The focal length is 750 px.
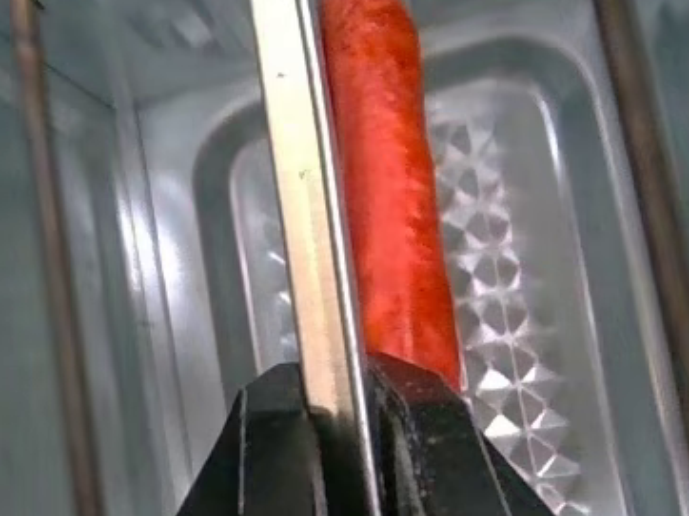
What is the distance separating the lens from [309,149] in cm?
7.9

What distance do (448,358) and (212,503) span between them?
6.3 cm

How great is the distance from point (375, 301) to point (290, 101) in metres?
0.05

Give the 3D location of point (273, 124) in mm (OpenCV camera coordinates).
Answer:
(-8, -14, 81)

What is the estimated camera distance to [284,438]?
7.1cm

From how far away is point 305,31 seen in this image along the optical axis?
0.264 feet

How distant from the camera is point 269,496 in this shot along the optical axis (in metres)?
0.06

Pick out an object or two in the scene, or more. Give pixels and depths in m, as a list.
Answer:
- tray (292, 151): 0.080 m

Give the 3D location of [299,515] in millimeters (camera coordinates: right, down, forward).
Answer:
(-4, 22, 63)

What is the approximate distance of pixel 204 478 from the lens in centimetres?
6.9

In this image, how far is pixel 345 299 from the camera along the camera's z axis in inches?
3.03

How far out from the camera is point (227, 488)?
67mm

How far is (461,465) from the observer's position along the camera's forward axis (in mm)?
68
